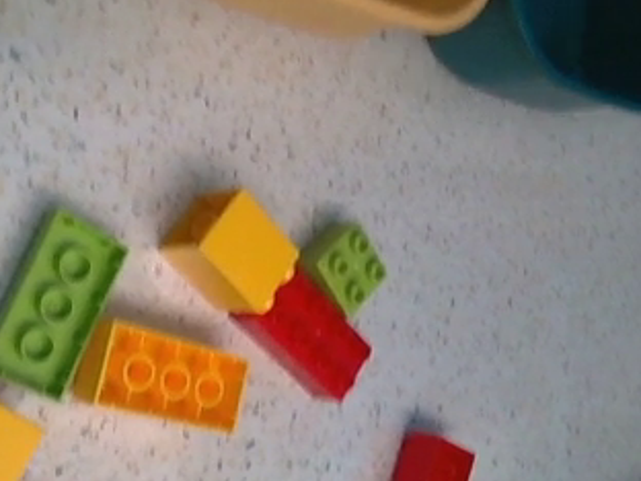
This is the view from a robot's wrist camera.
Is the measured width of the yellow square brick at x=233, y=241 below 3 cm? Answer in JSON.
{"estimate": false}
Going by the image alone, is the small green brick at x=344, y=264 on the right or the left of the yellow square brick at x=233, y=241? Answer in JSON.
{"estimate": "right"}
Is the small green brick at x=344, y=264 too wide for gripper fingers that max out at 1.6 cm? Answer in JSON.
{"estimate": true}
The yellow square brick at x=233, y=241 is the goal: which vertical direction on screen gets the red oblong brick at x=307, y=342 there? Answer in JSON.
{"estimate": "up"}
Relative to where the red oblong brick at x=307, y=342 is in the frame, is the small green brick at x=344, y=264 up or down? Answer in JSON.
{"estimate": "up"}
